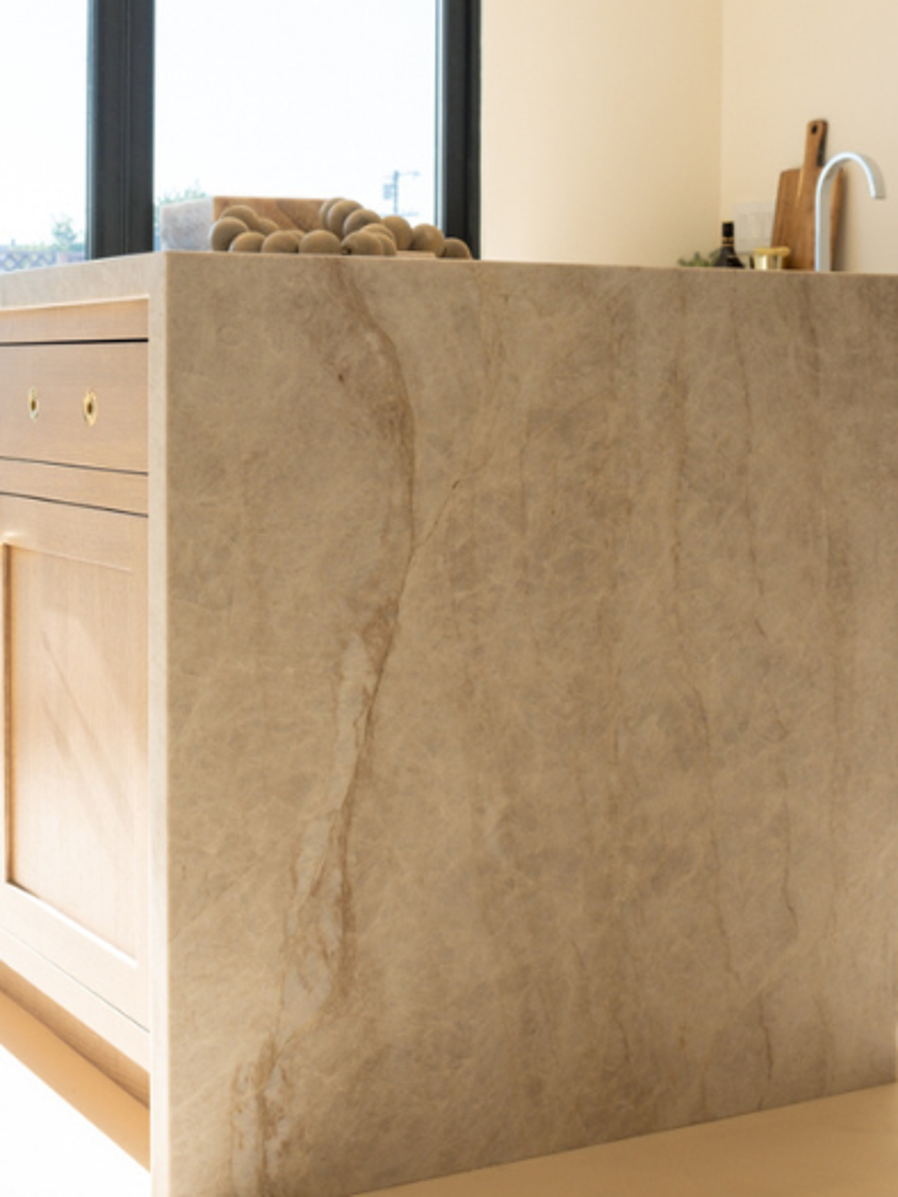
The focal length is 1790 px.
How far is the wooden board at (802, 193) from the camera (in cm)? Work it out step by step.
Edges: (819, 119), (799, 270)
True size ≈ 35.5 cm
Apparent size = √((819 − 799)² + (270 − 119)²) = 152 px
Distance from the camera = focal length × true size ÷ apparent size = 1790 × 35.5 ÷ 152 = 418.1 cm
